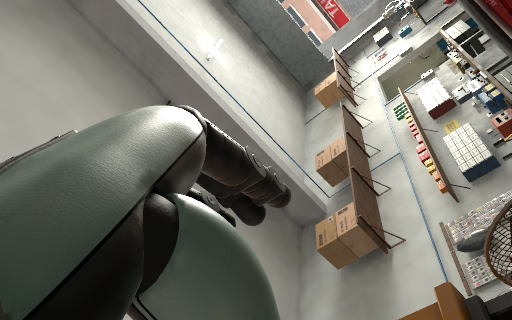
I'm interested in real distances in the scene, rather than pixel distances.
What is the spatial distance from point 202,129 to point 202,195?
8.4 cm

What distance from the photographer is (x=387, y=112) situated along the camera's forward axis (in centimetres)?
722.1

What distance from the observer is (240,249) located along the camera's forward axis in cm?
9.7

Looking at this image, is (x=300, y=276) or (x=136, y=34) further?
(x=300, y=276)

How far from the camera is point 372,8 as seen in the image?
11820 mm

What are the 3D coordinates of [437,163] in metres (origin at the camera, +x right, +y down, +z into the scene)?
(2.125, 0.041, 5.032)

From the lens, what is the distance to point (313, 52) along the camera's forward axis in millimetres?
10549

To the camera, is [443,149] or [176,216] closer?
[176,216]

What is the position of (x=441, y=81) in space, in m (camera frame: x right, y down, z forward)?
(2.878, -1.218, 6.666)

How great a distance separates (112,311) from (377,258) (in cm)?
510.4

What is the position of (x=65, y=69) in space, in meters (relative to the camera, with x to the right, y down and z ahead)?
(-1.964, -0.933, 4.430)

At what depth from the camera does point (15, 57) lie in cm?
398.5

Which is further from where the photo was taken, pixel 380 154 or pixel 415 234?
pixel 380 154

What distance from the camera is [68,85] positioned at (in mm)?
4324

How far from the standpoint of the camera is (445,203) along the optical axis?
470.7cm

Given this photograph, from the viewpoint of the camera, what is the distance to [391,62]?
340.01 inches

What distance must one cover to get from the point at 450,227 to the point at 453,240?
0.595 ft

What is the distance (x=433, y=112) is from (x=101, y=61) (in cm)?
440.3

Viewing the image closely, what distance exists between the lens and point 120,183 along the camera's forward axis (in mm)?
83

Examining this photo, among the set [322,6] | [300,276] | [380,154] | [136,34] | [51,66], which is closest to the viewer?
[51,66]

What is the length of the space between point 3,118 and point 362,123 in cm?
570.2

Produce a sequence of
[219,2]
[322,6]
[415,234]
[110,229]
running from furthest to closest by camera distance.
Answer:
[322,6] → [219,2] → [415,234] → [110,229]

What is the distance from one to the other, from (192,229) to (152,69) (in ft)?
18.559
